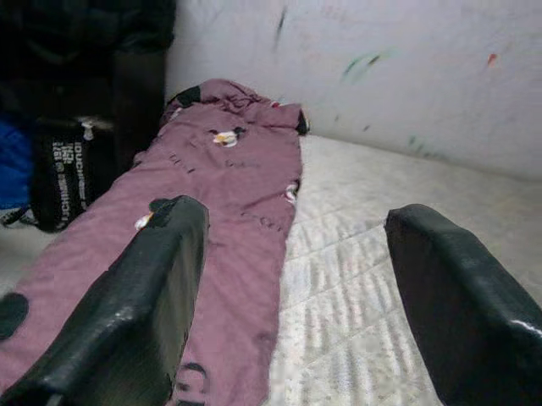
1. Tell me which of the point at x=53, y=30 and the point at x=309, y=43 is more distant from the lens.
The point at x=309, y=43
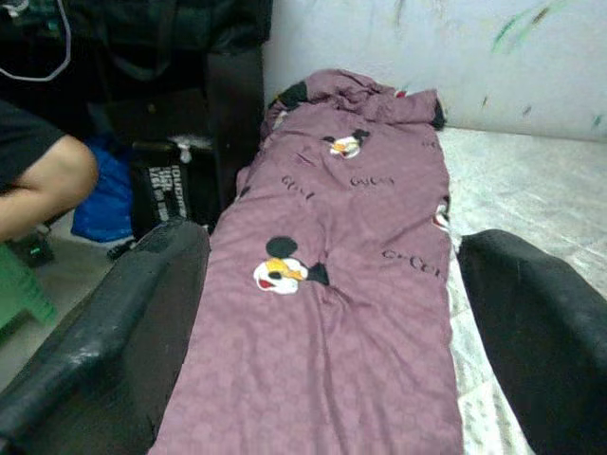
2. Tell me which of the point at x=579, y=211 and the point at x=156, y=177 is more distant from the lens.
The point at x=156, y=177
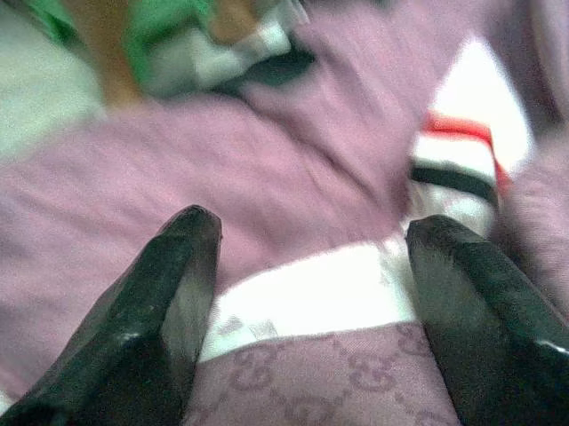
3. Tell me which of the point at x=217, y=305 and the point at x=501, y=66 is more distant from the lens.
The point at x=501, y=66
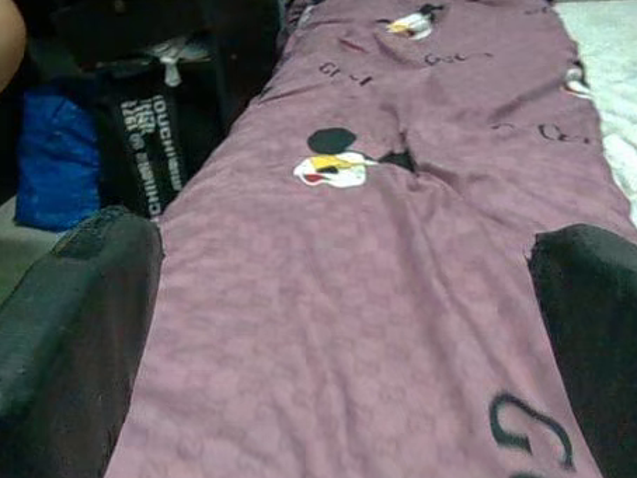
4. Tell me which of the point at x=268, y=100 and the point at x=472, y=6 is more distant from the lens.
The point at x=472, y=6
